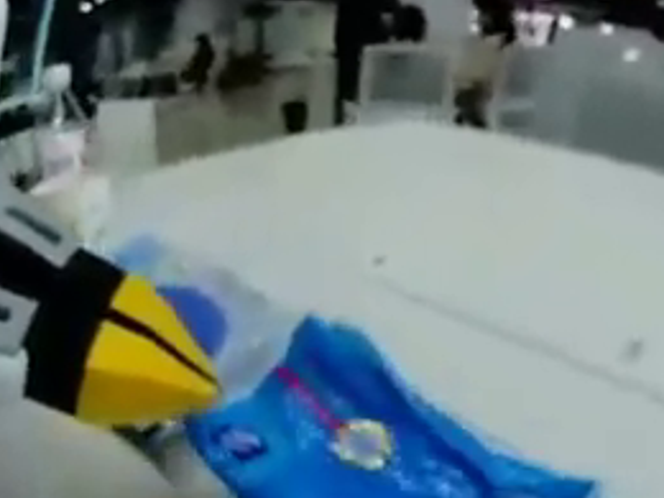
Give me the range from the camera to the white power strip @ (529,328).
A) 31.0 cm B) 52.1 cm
A) 31.0 cm
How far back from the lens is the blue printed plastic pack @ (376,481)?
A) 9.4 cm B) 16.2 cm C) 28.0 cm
B) 16.2 cm
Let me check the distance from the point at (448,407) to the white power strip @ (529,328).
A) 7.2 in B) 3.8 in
B) 3.8 in
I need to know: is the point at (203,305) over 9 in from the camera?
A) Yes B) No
A) Yes
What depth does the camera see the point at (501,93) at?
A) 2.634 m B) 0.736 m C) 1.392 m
A) 2.634 m
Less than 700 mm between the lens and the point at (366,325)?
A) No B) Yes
B) Yes
